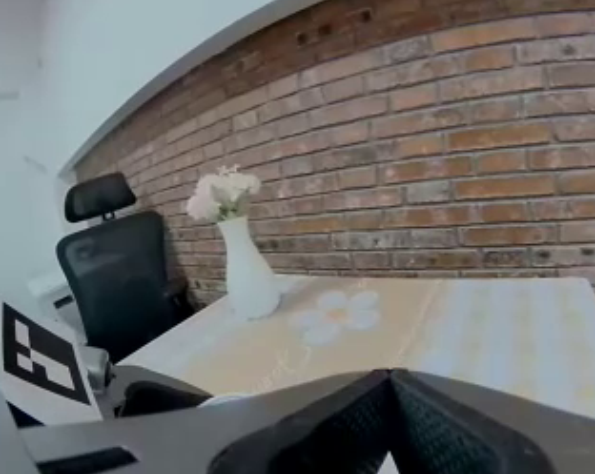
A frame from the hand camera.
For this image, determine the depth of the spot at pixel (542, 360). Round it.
25 centimetres
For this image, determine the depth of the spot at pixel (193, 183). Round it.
119 centimetres
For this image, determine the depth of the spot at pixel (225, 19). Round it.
69 centimetres
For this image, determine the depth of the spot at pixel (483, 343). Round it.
32 centimetres
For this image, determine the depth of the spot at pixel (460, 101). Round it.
53 centimetres
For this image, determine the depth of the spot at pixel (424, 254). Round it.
70 centimetres
